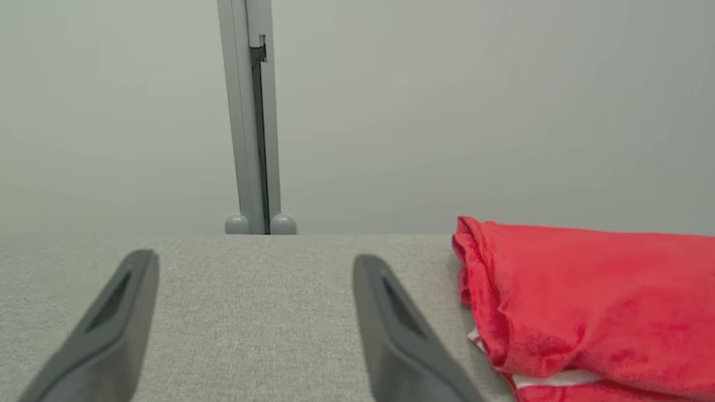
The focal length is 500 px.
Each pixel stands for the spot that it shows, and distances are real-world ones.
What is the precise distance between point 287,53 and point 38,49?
346 millimetres

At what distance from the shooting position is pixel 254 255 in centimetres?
41.9

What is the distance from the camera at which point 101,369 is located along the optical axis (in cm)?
6.9

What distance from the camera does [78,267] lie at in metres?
0.386

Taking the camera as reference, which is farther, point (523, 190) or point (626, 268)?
point (523, 190)

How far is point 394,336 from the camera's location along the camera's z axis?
0.275 feet

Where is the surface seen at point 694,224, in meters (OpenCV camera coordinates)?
(0.457, 0.034, 0.764)

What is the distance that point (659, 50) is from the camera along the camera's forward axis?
0.670m

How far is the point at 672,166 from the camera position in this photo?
73.0 centimetres

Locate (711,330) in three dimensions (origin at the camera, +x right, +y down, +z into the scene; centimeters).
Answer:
(19.3, 7.2, 30.2)

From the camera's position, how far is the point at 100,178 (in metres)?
0.709

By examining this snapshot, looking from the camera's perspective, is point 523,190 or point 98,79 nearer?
point 98,79

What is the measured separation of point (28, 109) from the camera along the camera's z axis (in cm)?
66.1

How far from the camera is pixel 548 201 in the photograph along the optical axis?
2.453 feet

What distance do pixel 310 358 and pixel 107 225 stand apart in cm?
58.0

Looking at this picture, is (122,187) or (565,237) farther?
(122,187)

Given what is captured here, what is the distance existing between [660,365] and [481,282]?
101 millimetres

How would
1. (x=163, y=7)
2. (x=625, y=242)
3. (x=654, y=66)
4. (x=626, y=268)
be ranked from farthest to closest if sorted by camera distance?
1. (x=654, y=66)
2. (x=163, y=7)
3. (x=625, y=242)
4. (x=626, y=268)

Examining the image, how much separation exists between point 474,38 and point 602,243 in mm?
353

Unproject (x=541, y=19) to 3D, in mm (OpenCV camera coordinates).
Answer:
(213, -214, 650)

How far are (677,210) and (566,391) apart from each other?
1.925ft

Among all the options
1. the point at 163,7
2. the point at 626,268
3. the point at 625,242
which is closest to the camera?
the point at 626,268

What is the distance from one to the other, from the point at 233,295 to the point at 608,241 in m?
0.274
